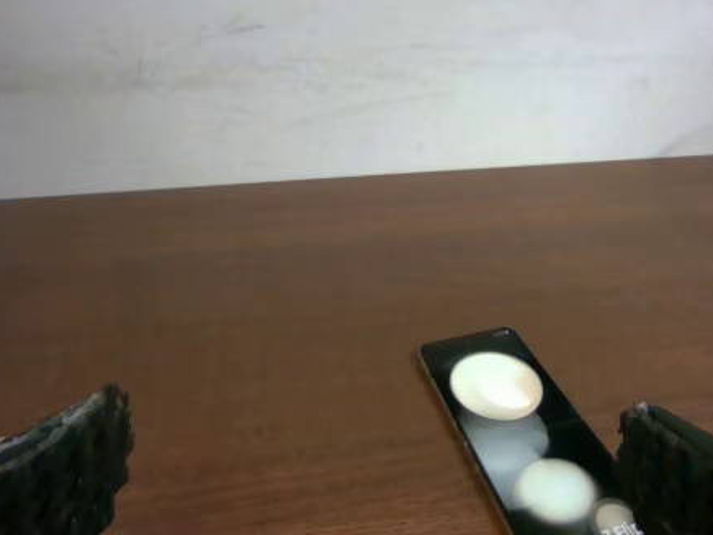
<question>How far back from the lens is the small black glossy smartphone, in millimetres? A rough figure will do.</question>
<answer>284 mm</answer>
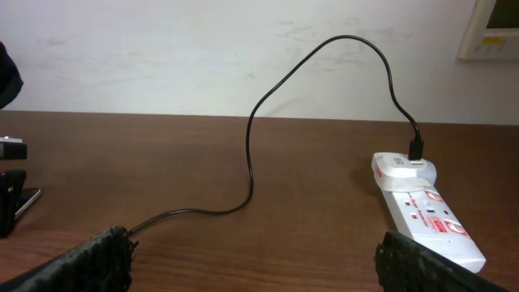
<question>How far back from the lens is the phone, in millimetres? A rough figure will do.</question>
<answer>385 mm</answer>
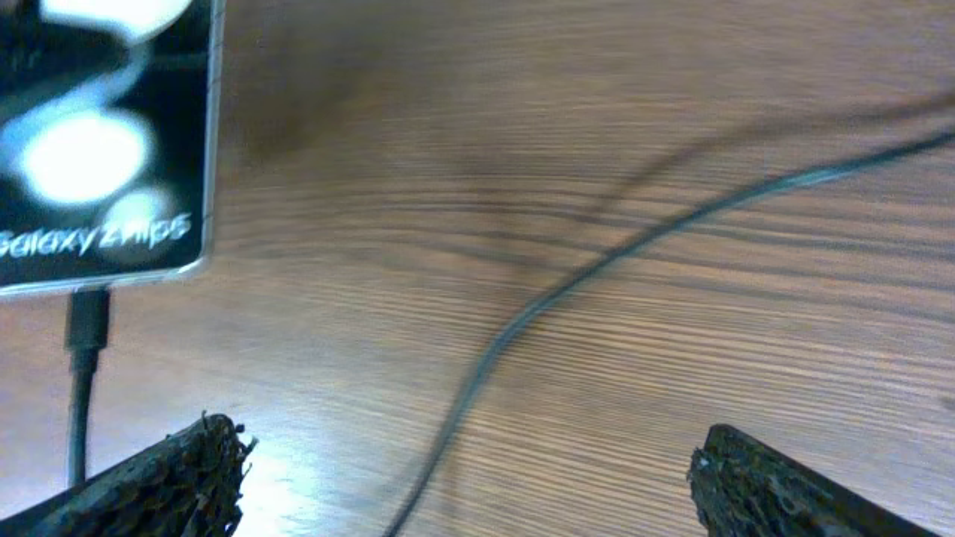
<question>How far back from the lens is the phone, in millimetres? A rough figure will do.</question>
<answer>165 mm</answer>
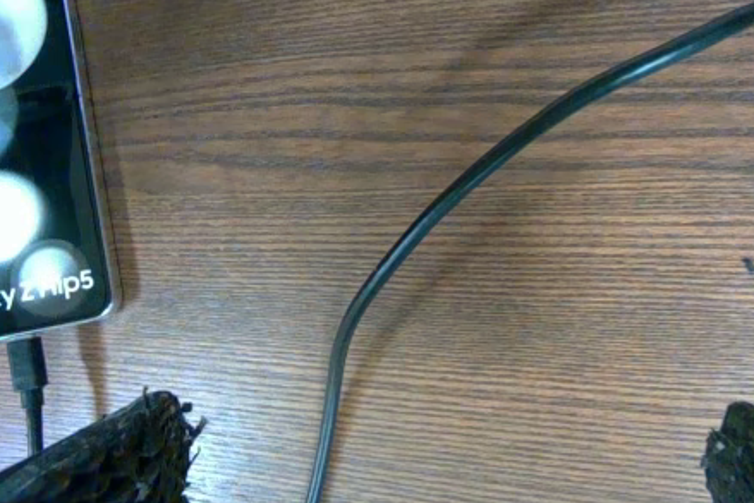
<question>How far back from the lens is the phone, in millimetres? A rough figure will do.</question>
<answer>204 mm</answer>
